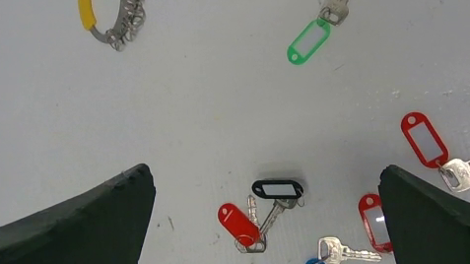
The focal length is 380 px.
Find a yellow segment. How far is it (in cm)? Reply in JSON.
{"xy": [86, 11], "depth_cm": 46.7}
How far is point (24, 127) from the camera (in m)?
0.496
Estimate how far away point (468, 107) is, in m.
0.298
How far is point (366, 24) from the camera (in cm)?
33.5
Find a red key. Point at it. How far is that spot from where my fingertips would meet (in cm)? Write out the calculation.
Where the fingertips would meet: pixel (266, 172), depth ≈ 14.9 cm
Red key: pixel (233, 218), depth ≈ 36.5 cm
Ahead = object depth - fingertip depth = 36.5 - 14.9 = 21.6 cm
Right of the fingertips ≈ -3.4 cm
Down from the fingertips ≈ 6.9 cm
Straight-line distance = sqrt(ahead^2 + right^2 + down^2) = sqrt(21.6^2 + (-3.4)^2 + 6.9^2) = 22.9 cm
